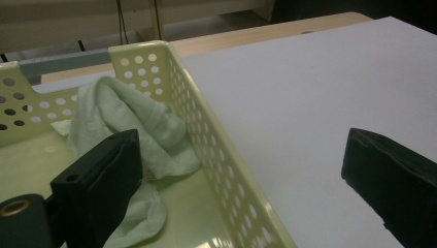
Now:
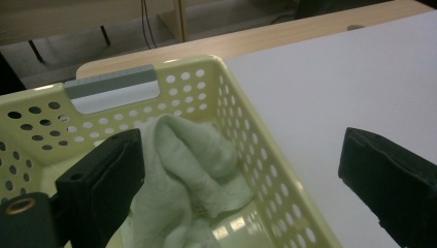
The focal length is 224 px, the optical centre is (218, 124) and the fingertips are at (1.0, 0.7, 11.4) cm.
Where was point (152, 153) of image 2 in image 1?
[91, 104]
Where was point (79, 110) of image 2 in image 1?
[35, 88]
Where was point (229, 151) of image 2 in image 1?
[175, 121]
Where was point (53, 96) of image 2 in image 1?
[7, 72]
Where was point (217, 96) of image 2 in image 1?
[170, 80]
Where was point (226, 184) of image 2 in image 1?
[175, 155]
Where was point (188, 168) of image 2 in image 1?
[129, 125]
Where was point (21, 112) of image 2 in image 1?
out of view
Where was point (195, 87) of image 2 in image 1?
[149, 71]
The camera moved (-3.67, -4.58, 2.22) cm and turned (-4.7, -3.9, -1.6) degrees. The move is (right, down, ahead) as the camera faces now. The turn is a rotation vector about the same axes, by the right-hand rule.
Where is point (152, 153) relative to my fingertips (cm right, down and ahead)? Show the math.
Same point in image 1: (91, 104)
Lens distortion: small
Corrected for the turn = (91, 104) rotated by (4.7, 3.9, 1.6) degrees = (110, 83)
Shift in y = 83 - 153 = -70 px
Pixels from centre = 83 - 124 = -41 px
Depth = (focal length * move down - pixels from centre * move ahead) / shift = (224 * (-4.58) - (-41) * 2.22) / (-70) = (-1025.92 - (-91.02)) / (-70) = -934.9 / (-70) = 13.4 cm
Right of the camera = (x - centre x) * depth / focal length = (152 - 218) * 13.4 / 224 = -3.9 cm
Down from the camera = (y - centre y) * depth / focal length = (153 - 124) * 13.4 / 224 = 1.7 cm
Offset = (right, down, depth) - fingertips = (-3.9, 1.7, 13.4) - (1.0, 0.7, 11.4) = (-4.9, 1.0, 2.0) cm
Would the fingertips close on that exact spot? no
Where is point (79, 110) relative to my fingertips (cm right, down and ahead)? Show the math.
Same point in image 1: (35, 88)
Lens distortion: small
Corrected for the turn = (35, 88) rotated by (4.7, 3.9, 1.6) degrees = (58, 66)
Shift in y = 66 - 110 = -44 px
Pixels from centre = 66 - 124 = -58 px
Depth = (focal length * move down - pixels from centre * move ahead) / shift = (224 * (-4.58) - (-58) * 2.22) / (-44) = (-1025.92 - (-128.76)) / (-44) = -897.16 / (-44) = 20.4 cm
Right of the camera = (x - centre x) * depth / focal length = (79 - 218) * 20.4 / 224 = -12.7 cm
Down from the camera = (y - centre y) * depth / focal length = (110 - 124) * 20.4 / 224 = -1.3 cm
Offset = (right, down, depth) - fingertips = (-12.7, -1.3, 20.4) - (1.0, 0.7, 11.4) = (-13.7, -2.0, 9.0) cm
Would the fingertips close on that exact spot? no
